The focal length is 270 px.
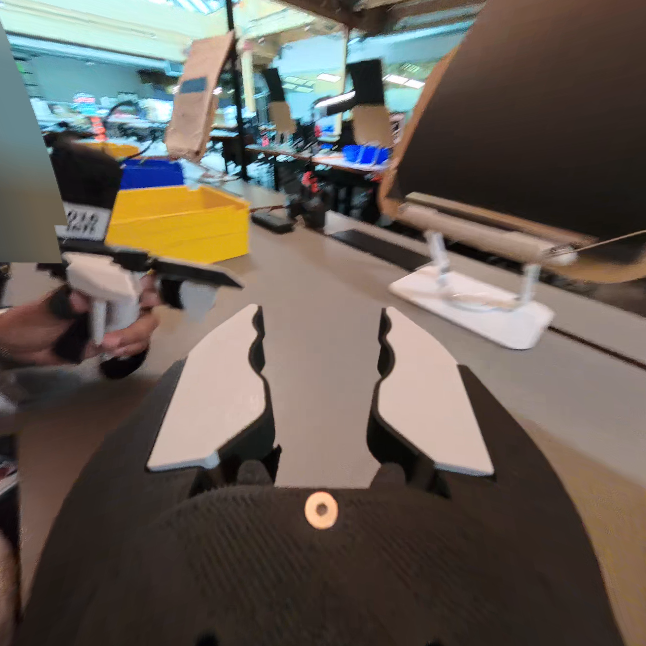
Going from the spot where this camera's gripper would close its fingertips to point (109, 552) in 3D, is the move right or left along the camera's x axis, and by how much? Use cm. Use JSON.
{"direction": "left", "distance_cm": 3.7}

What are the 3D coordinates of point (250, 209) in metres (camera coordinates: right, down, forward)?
(-0.222, -0.348, 0.834)

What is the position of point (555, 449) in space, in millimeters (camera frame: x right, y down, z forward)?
(216, 117, 252)

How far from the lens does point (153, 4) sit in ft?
14.461

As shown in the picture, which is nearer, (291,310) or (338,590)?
(338,590)

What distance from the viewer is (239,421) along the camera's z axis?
71mm

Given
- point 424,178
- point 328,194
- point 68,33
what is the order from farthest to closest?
1. point 68,33
2. point 328,194
3. point 424,178

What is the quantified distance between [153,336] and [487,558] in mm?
391

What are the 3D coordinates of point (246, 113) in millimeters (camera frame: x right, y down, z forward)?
(-1331, -3653, 4735)

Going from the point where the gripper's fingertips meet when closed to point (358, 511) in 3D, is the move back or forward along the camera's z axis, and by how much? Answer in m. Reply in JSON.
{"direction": "back", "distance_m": 0.095}

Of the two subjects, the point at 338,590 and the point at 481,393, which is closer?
the point at 338,590

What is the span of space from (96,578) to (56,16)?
23.495 feet

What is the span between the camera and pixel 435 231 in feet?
1.234

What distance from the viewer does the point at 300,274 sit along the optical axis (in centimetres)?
51.7

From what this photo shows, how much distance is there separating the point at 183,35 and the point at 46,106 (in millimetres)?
2547

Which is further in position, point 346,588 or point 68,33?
point 68,33

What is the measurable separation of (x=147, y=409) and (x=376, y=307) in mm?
389

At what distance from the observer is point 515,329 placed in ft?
1.315

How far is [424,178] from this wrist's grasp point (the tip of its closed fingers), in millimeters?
333

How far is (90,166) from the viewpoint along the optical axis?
225 mm

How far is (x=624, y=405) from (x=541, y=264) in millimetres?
181

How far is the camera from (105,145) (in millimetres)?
887

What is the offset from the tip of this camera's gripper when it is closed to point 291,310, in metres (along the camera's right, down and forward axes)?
(-0.048, -0.012, 0.268)

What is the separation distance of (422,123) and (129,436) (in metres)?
0.479

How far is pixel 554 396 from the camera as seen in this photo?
0.305 meters

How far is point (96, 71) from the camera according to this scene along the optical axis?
4462 mm

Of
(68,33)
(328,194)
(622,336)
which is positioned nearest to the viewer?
(622,336)
